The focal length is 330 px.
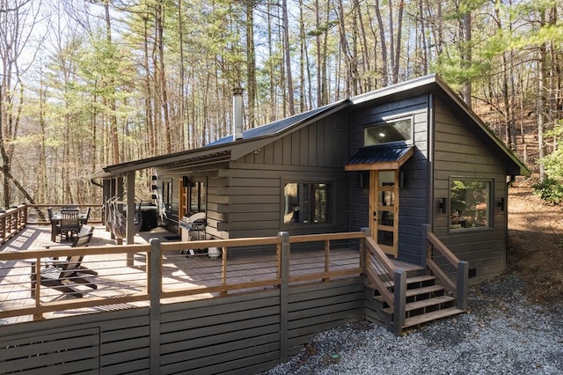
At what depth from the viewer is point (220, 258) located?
6844 millimetres

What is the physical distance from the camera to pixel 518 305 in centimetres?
605

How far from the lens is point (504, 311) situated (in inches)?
228

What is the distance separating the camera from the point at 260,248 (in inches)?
277

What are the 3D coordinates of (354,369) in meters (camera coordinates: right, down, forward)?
(0.96, 2.37, 4.28)

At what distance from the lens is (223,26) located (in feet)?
53.0

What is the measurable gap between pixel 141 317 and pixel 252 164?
3642 mm

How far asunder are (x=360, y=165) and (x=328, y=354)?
379cm

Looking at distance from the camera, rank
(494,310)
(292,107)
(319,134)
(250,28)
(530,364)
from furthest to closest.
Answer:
(250,28)
(292,107)
(319,134)
(494,310)
(530,364)

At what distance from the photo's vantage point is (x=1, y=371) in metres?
3.30

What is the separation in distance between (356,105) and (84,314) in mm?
6292

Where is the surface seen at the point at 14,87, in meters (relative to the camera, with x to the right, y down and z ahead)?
(-12.66, -4.74, 15.58)

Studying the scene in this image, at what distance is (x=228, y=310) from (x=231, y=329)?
27cm

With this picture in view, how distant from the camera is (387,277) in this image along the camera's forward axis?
557 cm

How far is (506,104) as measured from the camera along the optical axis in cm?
1418

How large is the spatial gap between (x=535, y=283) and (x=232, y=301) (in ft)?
20.4

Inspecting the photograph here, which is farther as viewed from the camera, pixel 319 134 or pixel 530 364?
pixel 319 134

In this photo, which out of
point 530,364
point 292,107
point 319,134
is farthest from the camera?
point 292,107

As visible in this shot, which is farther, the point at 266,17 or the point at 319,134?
the point at 266,17

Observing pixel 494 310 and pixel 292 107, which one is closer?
pixel 494 310

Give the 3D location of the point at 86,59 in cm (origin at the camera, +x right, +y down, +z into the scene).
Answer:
(-836, -549, 1409)

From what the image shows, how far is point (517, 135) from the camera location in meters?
18.0

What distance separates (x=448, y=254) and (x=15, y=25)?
64.9 ft
